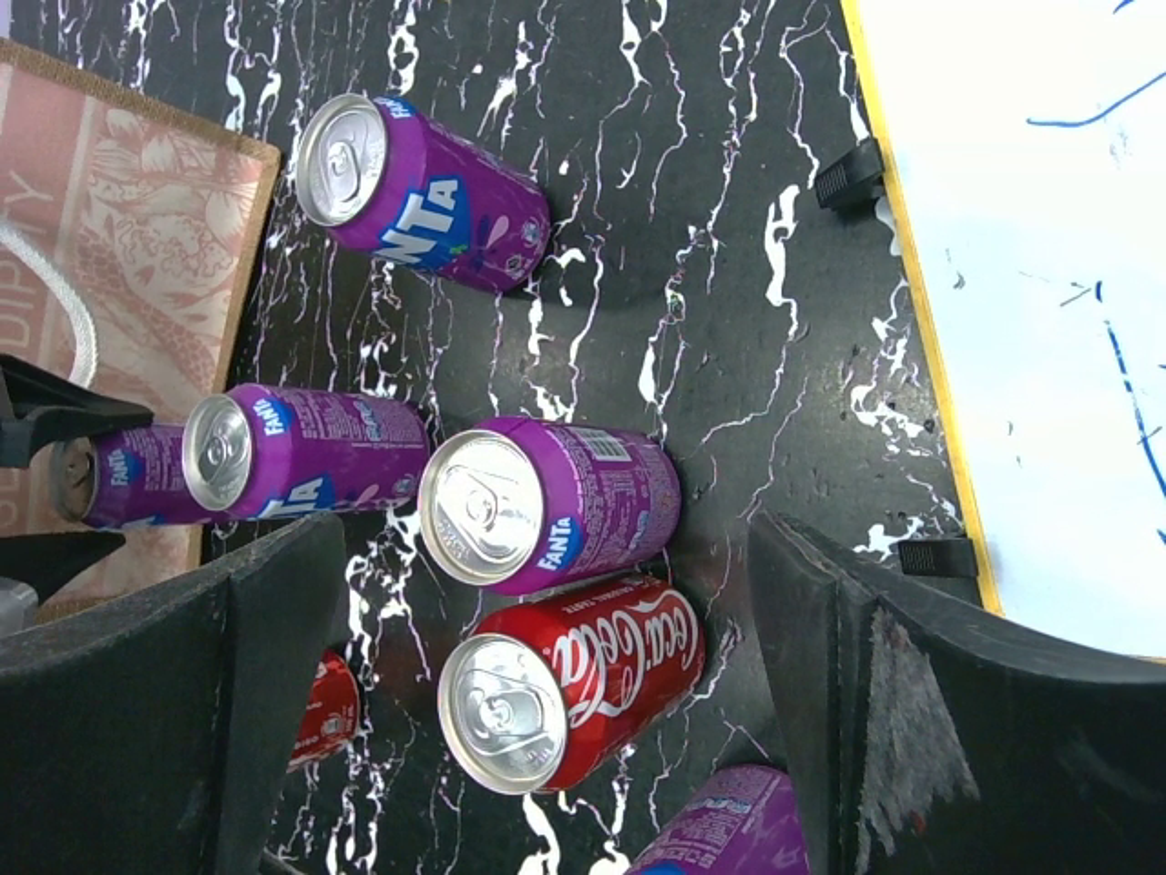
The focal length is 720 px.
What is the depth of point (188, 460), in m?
0.339
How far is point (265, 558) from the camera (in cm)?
10.9
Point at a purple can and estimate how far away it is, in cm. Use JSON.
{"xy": [407, 192], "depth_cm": 28.7}
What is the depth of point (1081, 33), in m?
0.202
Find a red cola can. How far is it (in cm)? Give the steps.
Location: (556, 679)
Endpoints: (511, 606), (623, 743)
Size in pixels = √((623 − 511)² + (743 − 606)²) = 177 px
True size ≈ 6.2 cm
Depth = focal length × true size / size in pixels = 720 × 6.2 / 177 = 25.2 cm
